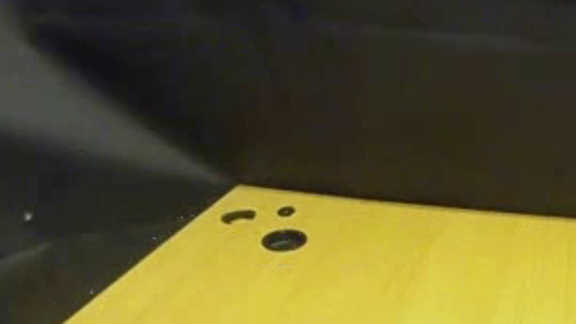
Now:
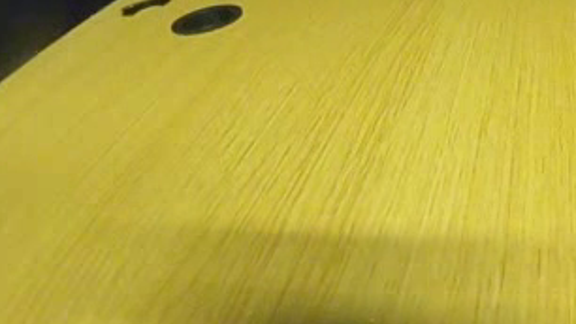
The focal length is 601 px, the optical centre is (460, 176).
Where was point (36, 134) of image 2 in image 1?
[190, 304]
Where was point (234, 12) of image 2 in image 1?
[301, 237]
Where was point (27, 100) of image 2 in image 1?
[173, 277]
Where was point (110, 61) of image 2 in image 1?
[219, 260]
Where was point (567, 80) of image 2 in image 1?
[488, 307]
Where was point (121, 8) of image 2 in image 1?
[220, 214]
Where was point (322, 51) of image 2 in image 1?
[358, 276]
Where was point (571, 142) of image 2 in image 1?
out of view
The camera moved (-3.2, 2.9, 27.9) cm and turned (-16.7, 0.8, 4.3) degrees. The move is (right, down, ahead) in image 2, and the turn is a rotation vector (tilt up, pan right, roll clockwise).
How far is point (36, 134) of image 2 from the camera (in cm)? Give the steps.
Same point in image 1: (190, 304)
Lens distortion: too large to triangulate
Estimated depth ≈ 27.5 cm
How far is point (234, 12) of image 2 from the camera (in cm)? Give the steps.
Same point in image 1: (301, 237)
Lens distortion: too large to triangulate
Estimated depth ≈ 40.2 cm
